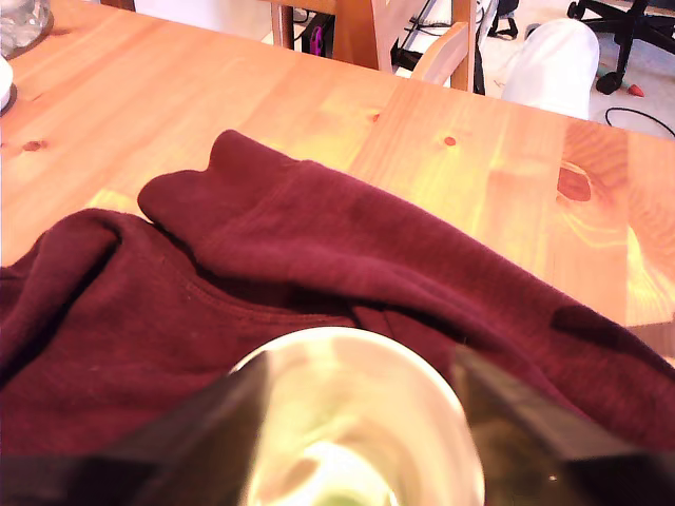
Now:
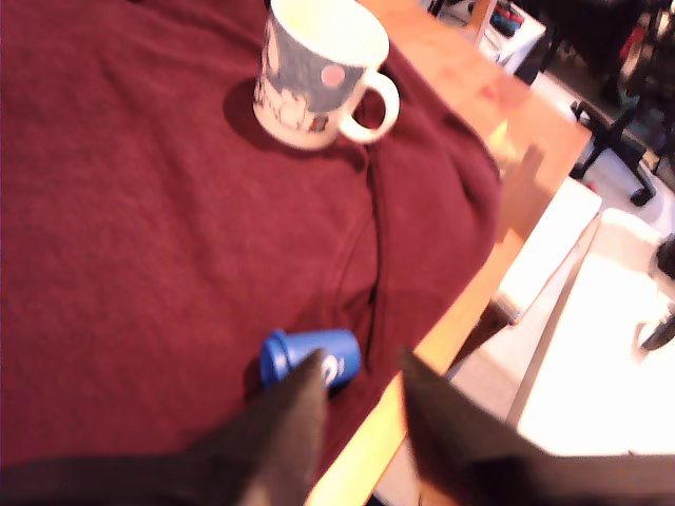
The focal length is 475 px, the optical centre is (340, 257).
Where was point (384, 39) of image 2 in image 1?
[452, 414]
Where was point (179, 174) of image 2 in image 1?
out of view
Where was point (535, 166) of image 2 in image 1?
out of view
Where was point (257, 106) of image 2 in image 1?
out of view
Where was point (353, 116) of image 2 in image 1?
hidden
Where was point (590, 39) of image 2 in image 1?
out of view
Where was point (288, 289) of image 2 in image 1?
out of view
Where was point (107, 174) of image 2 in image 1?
out of view
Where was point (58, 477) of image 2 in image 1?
on the gripper
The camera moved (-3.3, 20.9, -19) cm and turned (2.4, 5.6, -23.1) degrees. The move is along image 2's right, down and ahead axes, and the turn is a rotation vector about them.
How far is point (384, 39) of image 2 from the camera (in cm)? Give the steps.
In image 1: (452, 414)
Lens distortion: small
Corrected for the turn = (452, 414) rotated by (-2.4, -5.6, 23.1) degrees = (332, 456)
Shift in y = 456 - 39 = 417 px
Pixels from centre = 456 - 257 = 199 px
Depth = (focal length × move down - pixels from centre × move ahead) / shift = (475 × 20.9 - 199 × (-19)) / 417 = (9927.5 - (-3781)) / 417 = 13708.5 / 417 = 32.9 cm
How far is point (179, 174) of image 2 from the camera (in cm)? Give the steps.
In image 1: out of view, so can't triangulate
Estimated depth ≈ 29.2 cm
